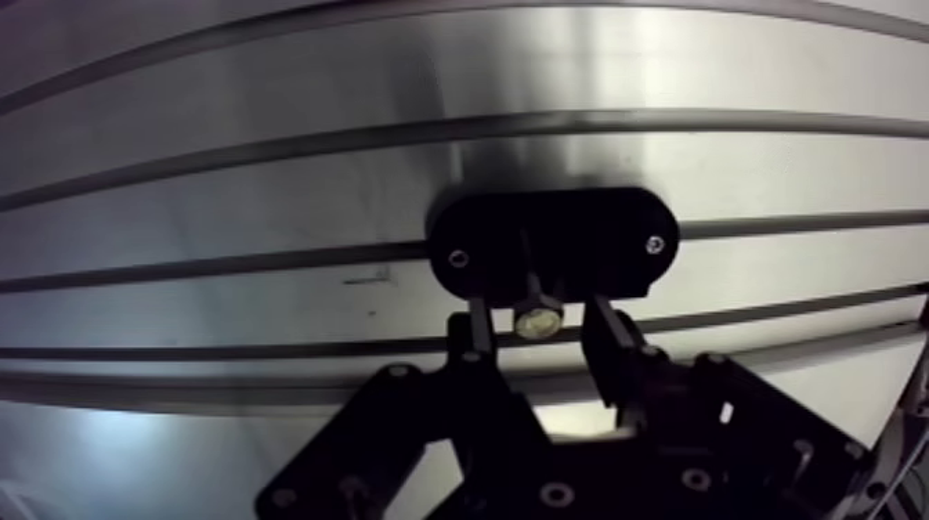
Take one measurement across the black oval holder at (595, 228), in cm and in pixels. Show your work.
Physical size ≈ 10.4 cm
Edges: (429, 255), (679, 240)
Size in pixels = sqrt((679 - 429)^2 + (255 - 240)^2) = 250 px
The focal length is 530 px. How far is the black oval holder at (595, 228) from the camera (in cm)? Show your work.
Distance = focal length * physical size / size in pixels = 530 * 10.4 / 250 = 22.0 cm
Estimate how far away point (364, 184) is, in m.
0.207
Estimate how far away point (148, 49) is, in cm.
18.1
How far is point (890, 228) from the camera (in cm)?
21.0
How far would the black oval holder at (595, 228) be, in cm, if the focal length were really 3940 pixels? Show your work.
Distance = focal length * physical size / size in pixels = 3940 * 10.4 / 250 = 163.9 cm
